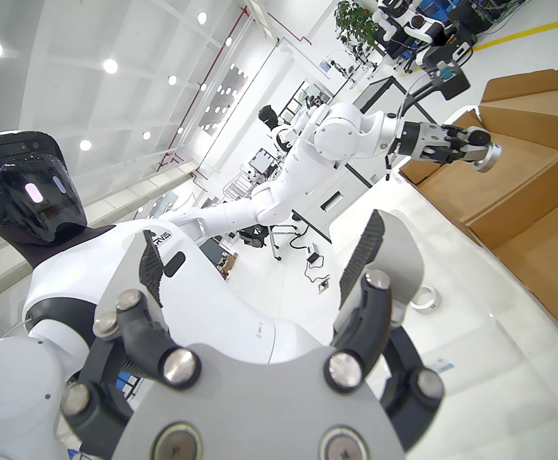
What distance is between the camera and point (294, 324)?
1.827ft

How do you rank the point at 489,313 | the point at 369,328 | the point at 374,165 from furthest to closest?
the point at 374,165 → the point at 489,313 → the point at 369,328

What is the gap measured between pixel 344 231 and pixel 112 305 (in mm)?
784

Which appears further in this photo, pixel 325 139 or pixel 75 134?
pixel 75 134

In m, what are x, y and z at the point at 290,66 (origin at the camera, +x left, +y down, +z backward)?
(-0.253, -3.944, -5.017)

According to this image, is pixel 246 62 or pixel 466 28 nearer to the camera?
pixel 466 28

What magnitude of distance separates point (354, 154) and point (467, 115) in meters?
0.381

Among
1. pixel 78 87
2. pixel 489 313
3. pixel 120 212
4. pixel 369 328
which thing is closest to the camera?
pixel 369 328

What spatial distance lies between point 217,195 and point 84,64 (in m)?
3.661

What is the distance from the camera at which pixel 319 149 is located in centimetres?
40.4

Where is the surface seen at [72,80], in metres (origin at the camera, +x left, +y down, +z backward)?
(2.967, -2.147, -2.691)

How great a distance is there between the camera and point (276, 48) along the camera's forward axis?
15.861 ft

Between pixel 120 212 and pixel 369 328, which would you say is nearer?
pixel 369 328

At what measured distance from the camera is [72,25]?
2225mm

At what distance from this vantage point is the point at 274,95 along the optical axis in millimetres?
5274

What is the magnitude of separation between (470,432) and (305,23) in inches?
247.42

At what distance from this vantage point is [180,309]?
1.241ft

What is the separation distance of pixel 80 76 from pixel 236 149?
3.368 metres

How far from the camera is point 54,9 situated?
193.3 cm

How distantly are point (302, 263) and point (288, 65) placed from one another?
494.2 centimetres

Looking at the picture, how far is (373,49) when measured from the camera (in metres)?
3.891

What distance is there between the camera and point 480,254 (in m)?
0.364

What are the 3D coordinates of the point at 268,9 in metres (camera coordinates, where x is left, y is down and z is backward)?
(0.220, -4.928, -4.418)
